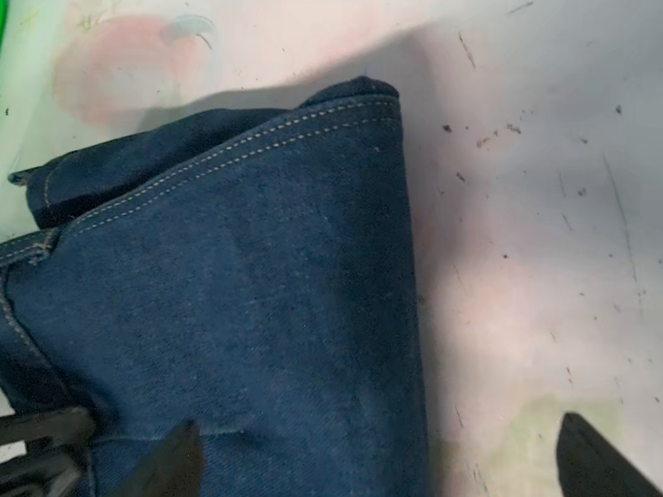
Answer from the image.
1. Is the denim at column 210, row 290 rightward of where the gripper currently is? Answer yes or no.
no
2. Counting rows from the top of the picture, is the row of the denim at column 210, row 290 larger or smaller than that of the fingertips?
smaller
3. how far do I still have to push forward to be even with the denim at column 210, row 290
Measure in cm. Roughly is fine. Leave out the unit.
7
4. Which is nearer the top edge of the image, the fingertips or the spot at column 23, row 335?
the spot at column 23, row 335
